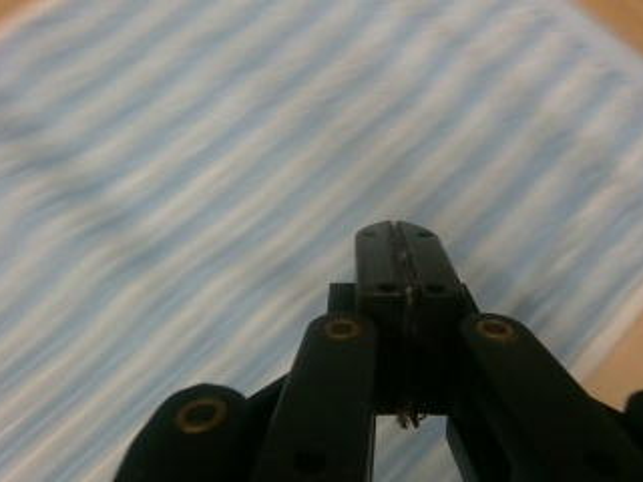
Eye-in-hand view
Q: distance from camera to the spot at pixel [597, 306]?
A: Approx. 0.155 m.
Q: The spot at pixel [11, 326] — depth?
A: Approx. 0.166 m.
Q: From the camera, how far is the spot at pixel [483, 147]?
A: Approx. 0.172 m.
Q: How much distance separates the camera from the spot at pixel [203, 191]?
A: Approx. 0.174 m.
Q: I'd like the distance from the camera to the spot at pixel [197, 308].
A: Approx. 0.163 m.
